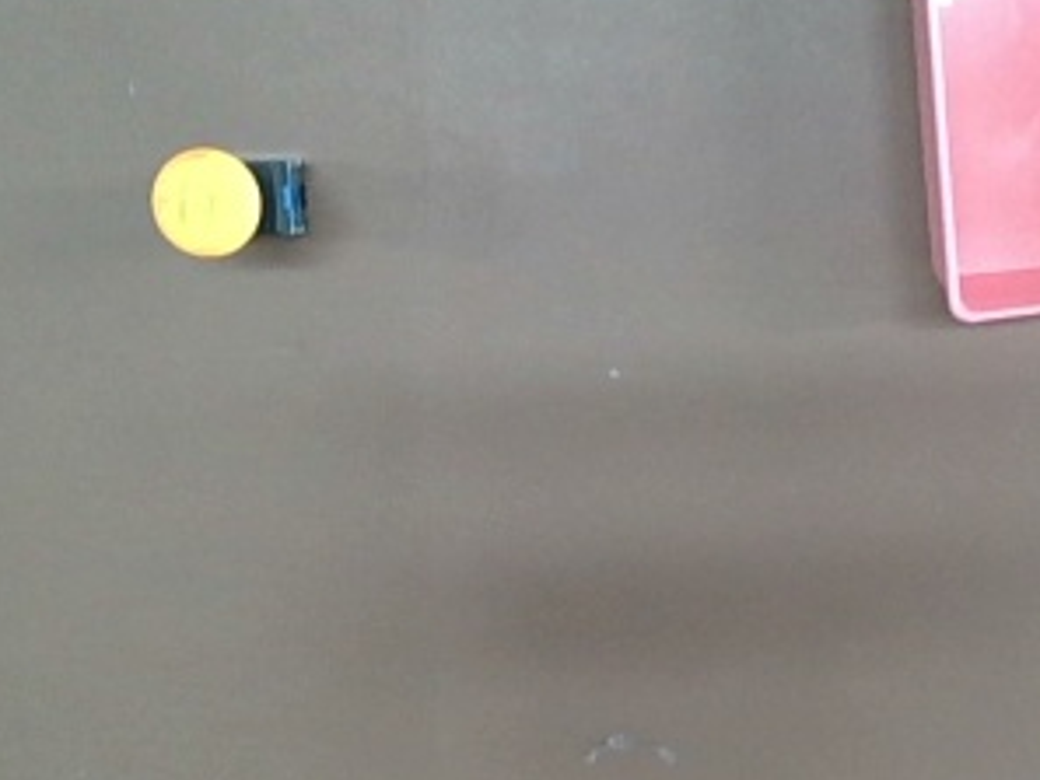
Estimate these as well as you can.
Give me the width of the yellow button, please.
39mm

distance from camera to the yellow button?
479mm

